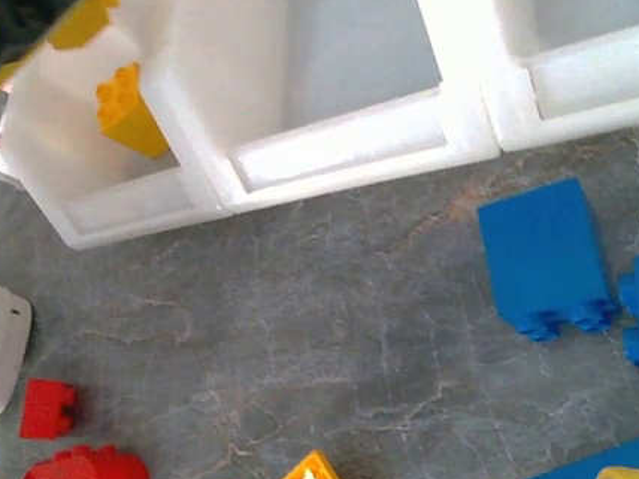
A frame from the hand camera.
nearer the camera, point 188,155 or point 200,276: point 188,155
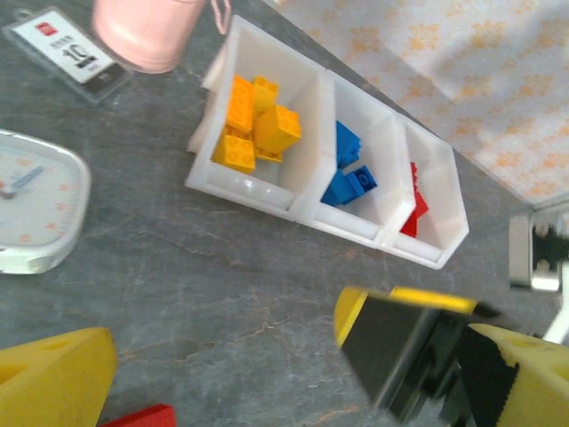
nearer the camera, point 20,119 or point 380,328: point 380,328
